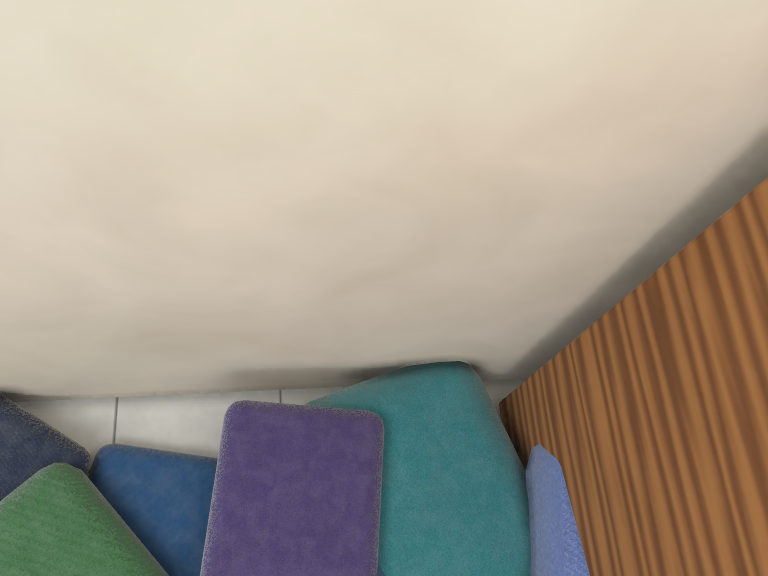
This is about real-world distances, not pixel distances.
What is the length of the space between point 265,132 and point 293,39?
16.3 cm

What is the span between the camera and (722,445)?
3.305 feet

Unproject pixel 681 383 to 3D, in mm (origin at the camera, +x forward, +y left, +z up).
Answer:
(1105, -496, -159)

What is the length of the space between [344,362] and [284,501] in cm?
38.8

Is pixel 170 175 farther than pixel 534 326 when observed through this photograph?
No

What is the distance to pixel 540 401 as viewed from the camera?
1689 mm

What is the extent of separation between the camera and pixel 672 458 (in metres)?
1.134

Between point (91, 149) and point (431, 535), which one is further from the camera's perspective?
point (431, 535)

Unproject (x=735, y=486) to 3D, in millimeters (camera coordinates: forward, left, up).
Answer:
(981, -520, -294)

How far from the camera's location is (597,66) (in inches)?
30.80

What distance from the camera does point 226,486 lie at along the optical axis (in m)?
1.531

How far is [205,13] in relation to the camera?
660mm

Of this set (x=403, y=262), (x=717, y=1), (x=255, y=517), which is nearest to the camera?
(x=717, y=1)

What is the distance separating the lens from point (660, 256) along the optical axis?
1302mm

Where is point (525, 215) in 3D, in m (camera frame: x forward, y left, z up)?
(1.100, -0.235, 0.120)

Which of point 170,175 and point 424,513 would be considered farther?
point 424,513

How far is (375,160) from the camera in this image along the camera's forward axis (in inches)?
36.13

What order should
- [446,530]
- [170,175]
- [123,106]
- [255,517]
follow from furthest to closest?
[446,530] → [255,517] → [170,175] → [123,106]

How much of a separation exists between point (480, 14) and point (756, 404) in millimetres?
664

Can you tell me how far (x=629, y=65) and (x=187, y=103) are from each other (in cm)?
52.4

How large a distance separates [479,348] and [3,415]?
1.214m

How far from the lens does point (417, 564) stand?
1566mm

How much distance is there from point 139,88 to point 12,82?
0.131 metres
